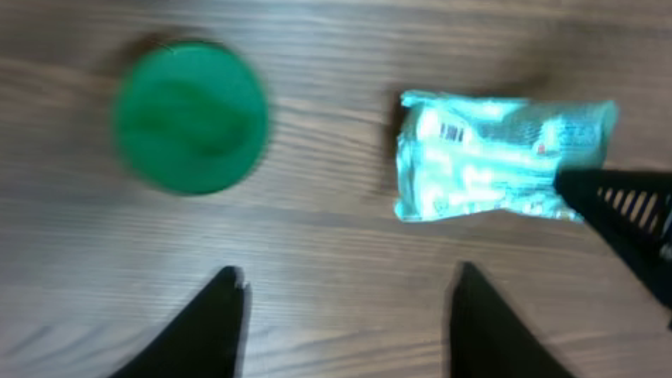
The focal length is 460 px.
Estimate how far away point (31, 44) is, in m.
0.24
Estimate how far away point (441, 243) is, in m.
0.34
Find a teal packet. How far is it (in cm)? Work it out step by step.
Pixel: (487, 148)
Edges: (397, 155), (598, 166)
Size in the image = √((598 - 397)² + (166 - 155)²) = 201 px
Physical size ≈ 11.3 cm
Depth = focal length × physical size / size in the image = 460 × 11.3 / 201 = 25.9 cm
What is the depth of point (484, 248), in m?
0.35
